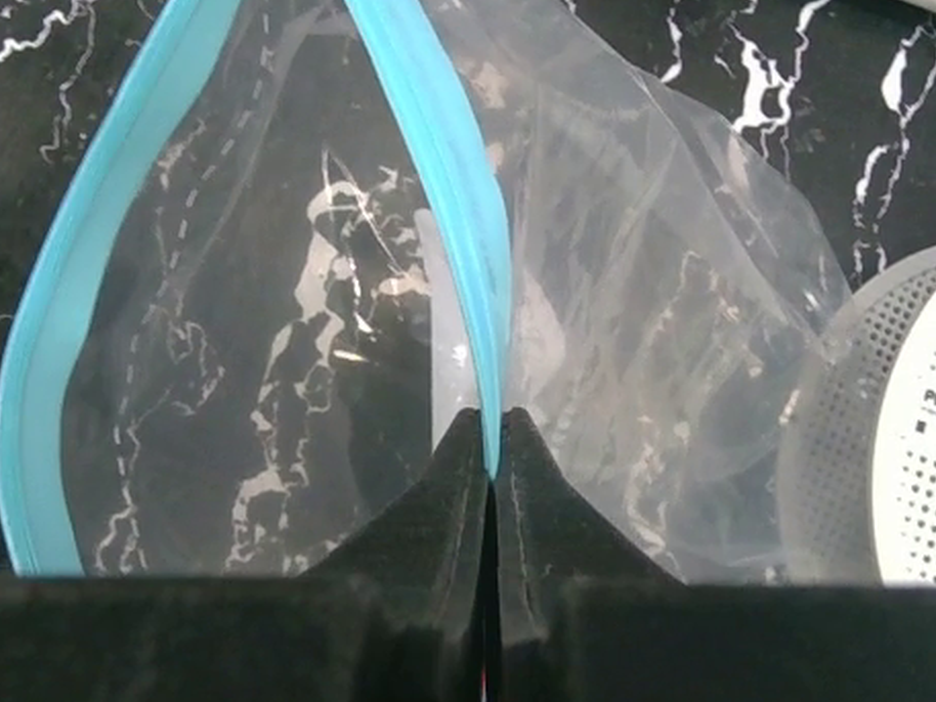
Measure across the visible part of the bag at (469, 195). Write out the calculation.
Physical size ≈ 26.7 cm
Edge pixels: (70, 192), (803, 199)
Size in pixels = √((803 − 70)² + (199 − 192)²) = 733 px
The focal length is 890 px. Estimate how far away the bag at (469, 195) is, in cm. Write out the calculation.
Depth = focal length × physical size ÷ size in pixels = 890 × 26.7 ÷ 733 = 32.4 cm
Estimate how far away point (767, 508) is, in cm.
32.2
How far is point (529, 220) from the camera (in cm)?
32.4
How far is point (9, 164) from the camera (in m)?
0.301
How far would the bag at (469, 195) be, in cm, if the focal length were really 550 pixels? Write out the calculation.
Depth = focal length × physical size ÷ size in pixels = 550 × 26.7 ÷ 733 = 20.0 cm
